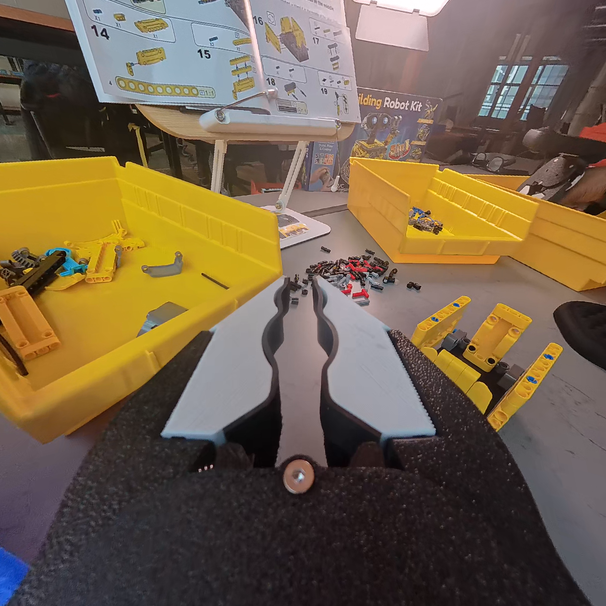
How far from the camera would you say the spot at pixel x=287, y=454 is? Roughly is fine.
7 inches
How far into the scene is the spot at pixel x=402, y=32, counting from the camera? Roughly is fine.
24 inches
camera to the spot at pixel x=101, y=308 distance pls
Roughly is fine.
11 inches
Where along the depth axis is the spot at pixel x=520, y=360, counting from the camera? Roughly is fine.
11 inches
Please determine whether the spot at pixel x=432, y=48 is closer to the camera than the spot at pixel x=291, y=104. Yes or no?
no
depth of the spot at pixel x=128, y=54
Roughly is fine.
10 inches
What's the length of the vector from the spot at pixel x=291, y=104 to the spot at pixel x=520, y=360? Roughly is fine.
16 inches
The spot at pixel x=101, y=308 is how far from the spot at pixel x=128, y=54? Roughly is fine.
9 inches
